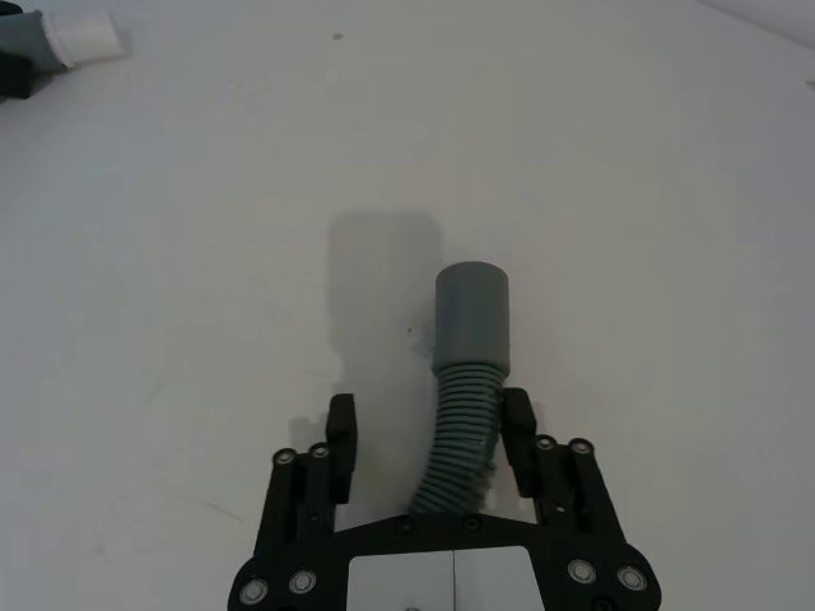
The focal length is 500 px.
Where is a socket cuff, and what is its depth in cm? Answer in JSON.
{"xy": [471, 320], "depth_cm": 16.8}
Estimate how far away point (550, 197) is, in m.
0.224
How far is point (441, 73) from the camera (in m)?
0.249
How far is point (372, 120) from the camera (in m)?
0.231
